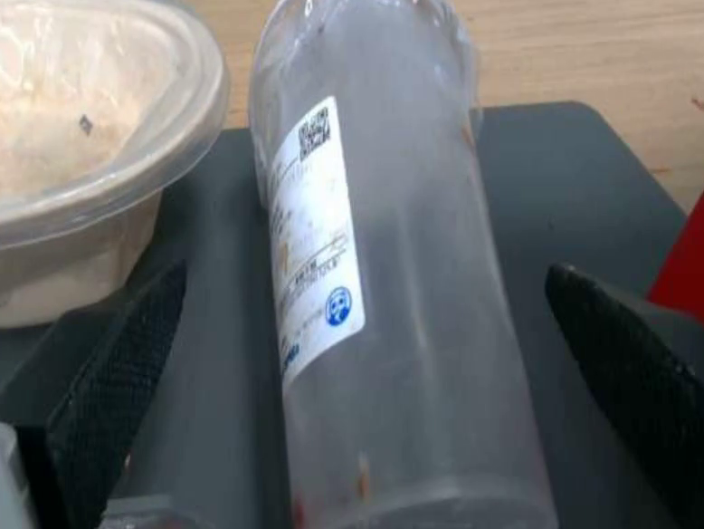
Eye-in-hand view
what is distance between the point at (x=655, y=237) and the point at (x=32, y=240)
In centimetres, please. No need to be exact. 24
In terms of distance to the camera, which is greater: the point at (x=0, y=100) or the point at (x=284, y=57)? point at (x=0, y=100)
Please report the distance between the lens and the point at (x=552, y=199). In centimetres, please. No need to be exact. 22
